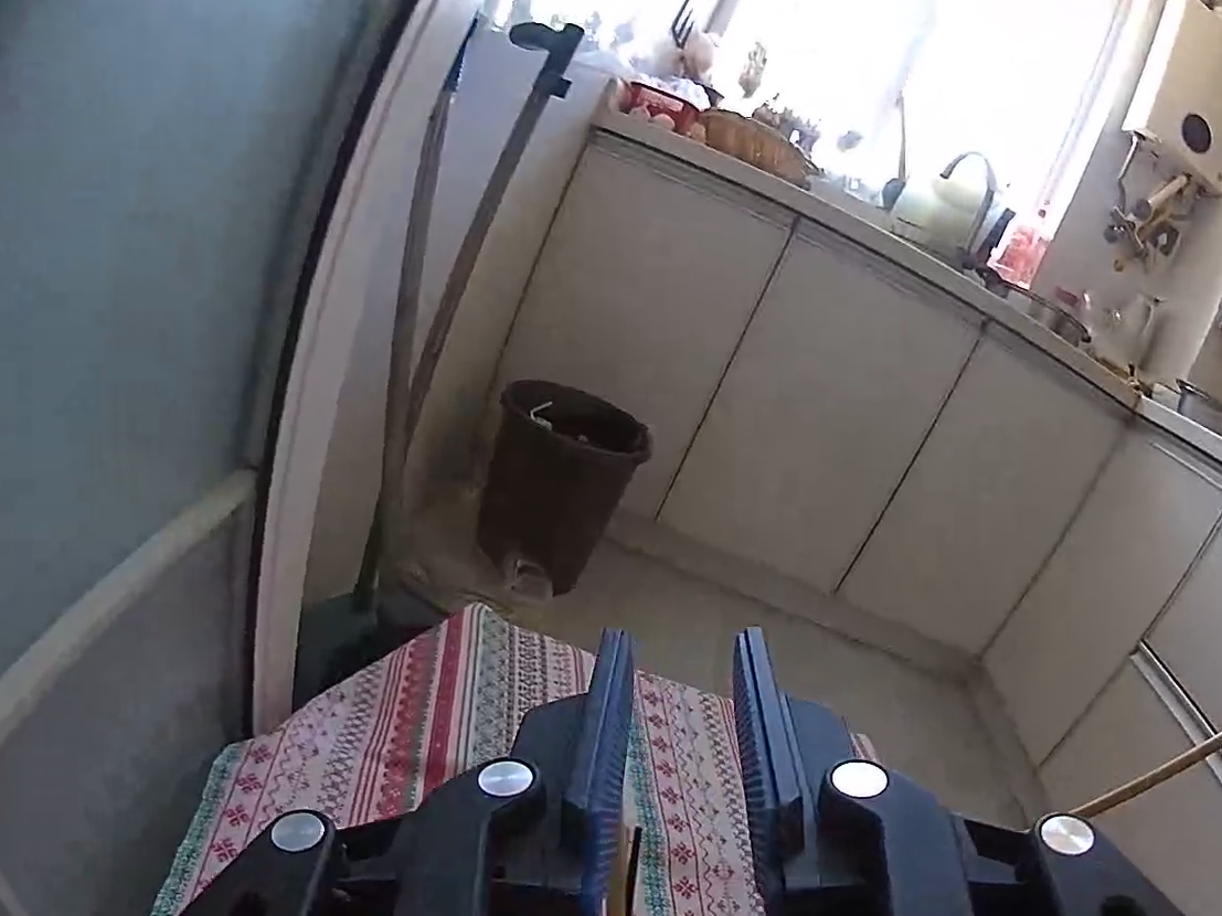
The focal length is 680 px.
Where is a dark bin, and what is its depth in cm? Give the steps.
Location: (569, 453)
Edge pixels: (493, 457), (612, 511)
Span in the image = √((612 - 493)² + (511 - 457)²) = 131 px
Real span ≈ 21.1 cm
Distance from the camera = focal length × real span / span in the image = 680 × 21.1 / 131 = 109.5 cm
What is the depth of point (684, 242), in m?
1.15
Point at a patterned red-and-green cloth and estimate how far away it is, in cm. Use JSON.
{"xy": [441, 706], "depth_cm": 49.1}
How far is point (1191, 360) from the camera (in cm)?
136.4
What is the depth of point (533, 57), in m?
0.69
